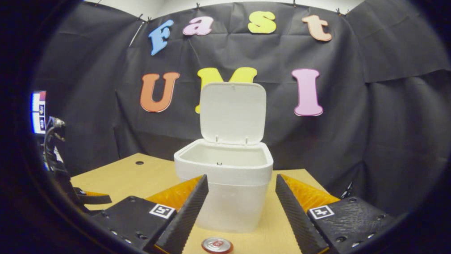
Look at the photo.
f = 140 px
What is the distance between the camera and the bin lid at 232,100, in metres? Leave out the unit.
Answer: 0.41
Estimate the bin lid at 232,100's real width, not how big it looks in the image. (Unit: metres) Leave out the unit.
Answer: 0.19
